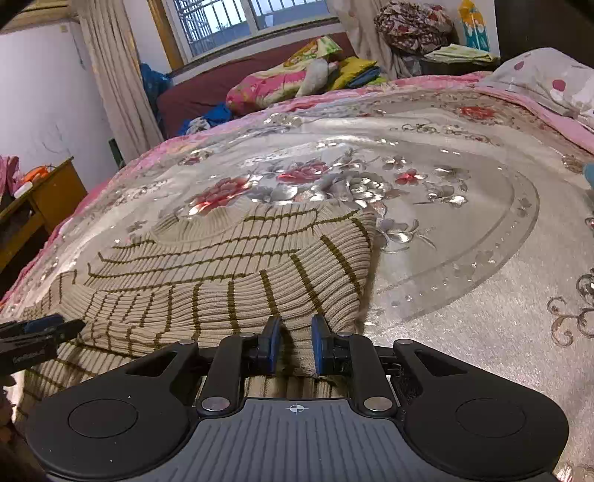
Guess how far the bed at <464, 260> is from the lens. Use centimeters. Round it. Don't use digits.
eighteen centimetres

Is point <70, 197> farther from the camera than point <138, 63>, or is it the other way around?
point <138, 63>

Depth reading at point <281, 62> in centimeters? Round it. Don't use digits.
one hundred fifty-nine centimetres

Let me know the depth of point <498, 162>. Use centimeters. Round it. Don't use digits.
twenty-nine centimetres

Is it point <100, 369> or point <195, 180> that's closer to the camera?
point <100, 369>

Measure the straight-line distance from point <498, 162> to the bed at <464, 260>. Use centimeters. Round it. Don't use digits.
twenty-two centimetres

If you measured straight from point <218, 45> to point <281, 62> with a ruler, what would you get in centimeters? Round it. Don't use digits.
seventy-four centimetres

